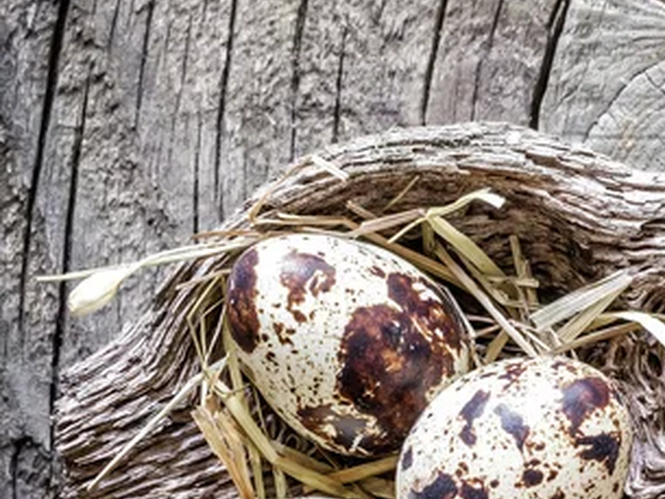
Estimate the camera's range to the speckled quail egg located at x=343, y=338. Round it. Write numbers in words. thirty-two centimetres
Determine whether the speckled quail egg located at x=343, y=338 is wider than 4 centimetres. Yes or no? no
